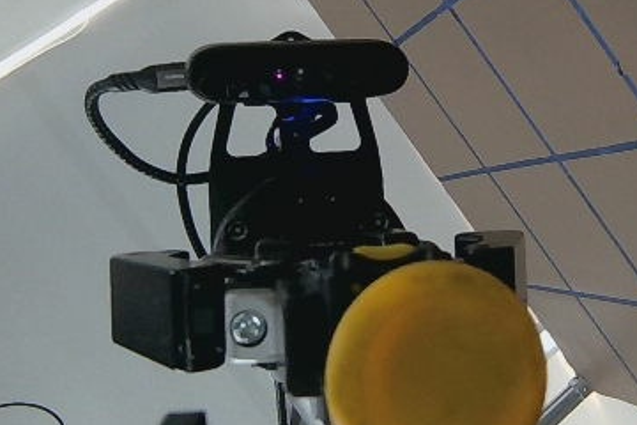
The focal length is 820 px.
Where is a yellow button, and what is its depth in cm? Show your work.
Pixel: (436, 381)
Edges: (326, 378), (545, 378)
Apparent size = 545 - 326 = 219 px
True size ≈ 3.8 cm
Distance from the camera = focal length × true size / apparent size = 820 × 3.8 / 219 = 14.2 cm
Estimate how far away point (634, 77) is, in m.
0.790
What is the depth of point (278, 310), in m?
0.208
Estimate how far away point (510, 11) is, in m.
0.908
